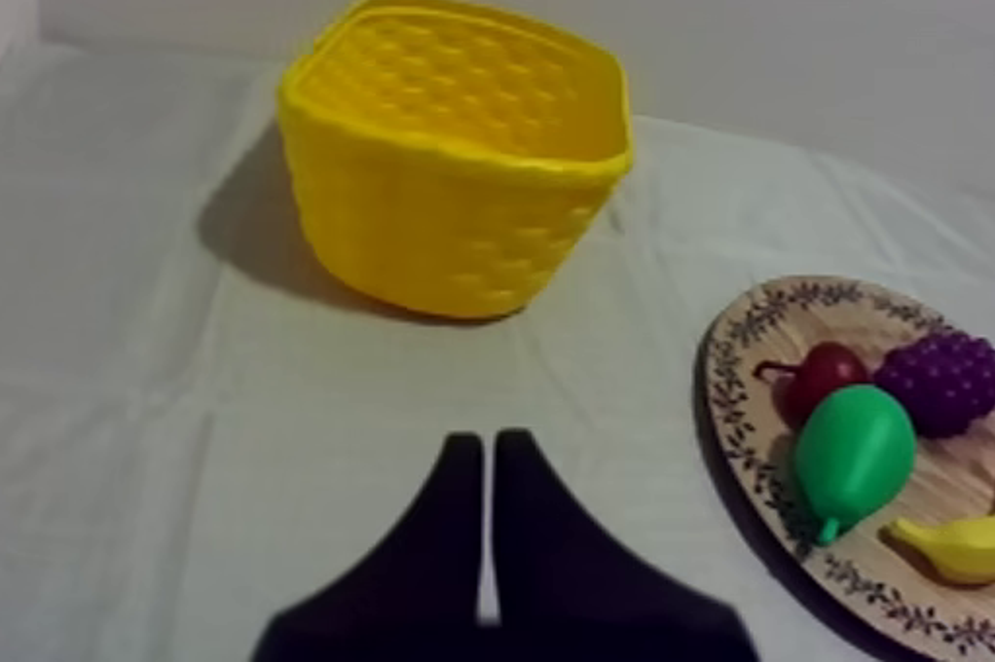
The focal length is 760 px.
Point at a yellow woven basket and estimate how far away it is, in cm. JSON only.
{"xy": [452, 106], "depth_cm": 56.7}
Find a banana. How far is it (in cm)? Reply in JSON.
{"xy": [976, 548], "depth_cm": 31.8}
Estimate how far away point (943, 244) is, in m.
0.657
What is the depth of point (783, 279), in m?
0.515
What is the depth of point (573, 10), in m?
0.648
